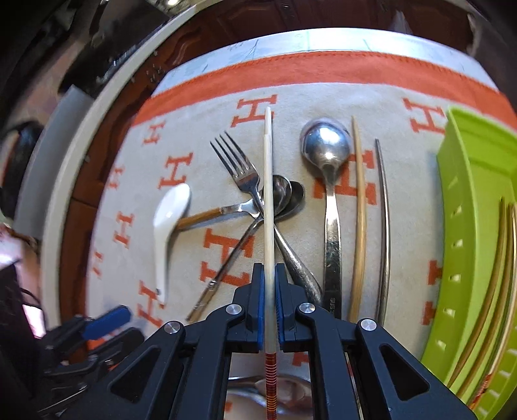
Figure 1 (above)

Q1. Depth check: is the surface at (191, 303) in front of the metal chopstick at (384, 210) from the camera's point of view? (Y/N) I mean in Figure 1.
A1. N

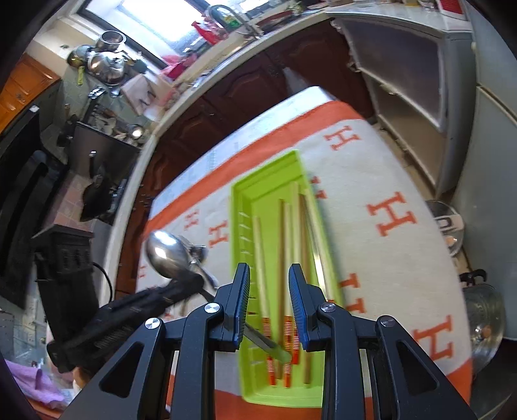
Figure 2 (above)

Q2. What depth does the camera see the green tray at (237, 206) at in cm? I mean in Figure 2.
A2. 28.7

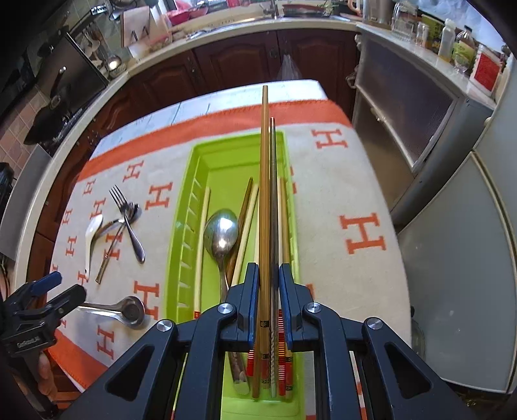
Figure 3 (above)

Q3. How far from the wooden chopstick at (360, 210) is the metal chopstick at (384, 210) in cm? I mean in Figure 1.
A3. 1.7

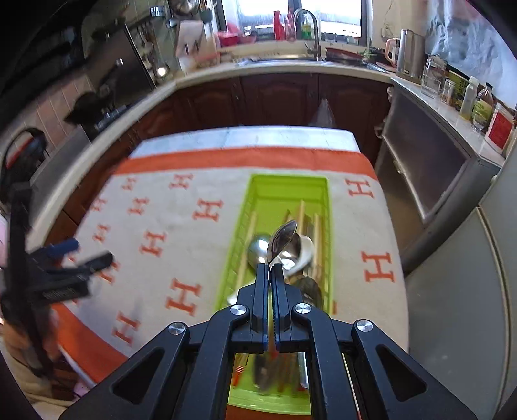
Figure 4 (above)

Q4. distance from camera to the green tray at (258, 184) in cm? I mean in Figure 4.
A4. 30.8

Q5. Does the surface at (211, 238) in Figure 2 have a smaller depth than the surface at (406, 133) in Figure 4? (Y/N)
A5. Y

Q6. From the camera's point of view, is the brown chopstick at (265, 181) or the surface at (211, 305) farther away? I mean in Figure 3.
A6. surface at (211, 305)

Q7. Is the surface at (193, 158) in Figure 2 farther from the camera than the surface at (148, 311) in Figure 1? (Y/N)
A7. Y

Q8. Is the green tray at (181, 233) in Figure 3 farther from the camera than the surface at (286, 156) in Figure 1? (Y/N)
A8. Y

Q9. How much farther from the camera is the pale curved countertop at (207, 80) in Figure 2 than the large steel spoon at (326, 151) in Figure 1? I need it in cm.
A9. 58.1

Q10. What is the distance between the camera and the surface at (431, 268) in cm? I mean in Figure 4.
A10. 47.5

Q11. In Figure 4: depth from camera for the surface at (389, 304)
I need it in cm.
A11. 20.4

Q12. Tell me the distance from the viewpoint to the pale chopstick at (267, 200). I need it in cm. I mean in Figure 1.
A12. 13.2

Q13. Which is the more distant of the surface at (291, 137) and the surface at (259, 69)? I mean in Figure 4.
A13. surface at (259, 69)

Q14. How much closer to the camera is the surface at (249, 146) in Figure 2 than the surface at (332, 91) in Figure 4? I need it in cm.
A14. 34.1

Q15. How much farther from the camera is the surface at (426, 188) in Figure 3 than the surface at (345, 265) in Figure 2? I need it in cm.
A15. 25.9

